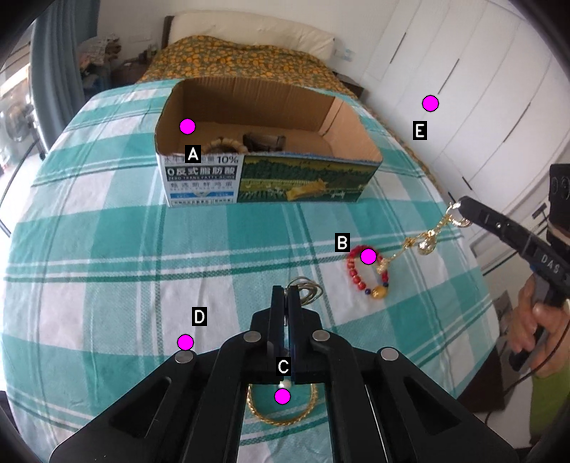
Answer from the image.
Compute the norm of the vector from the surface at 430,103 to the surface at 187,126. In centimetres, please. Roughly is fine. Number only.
223
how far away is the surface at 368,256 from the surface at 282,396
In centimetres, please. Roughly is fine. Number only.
20
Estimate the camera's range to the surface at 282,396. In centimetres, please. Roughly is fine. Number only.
16
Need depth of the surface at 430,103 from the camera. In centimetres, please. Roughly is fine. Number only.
147
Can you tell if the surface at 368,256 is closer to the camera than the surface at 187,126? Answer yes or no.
yes
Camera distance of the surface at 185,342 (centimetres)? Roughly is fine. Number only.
17
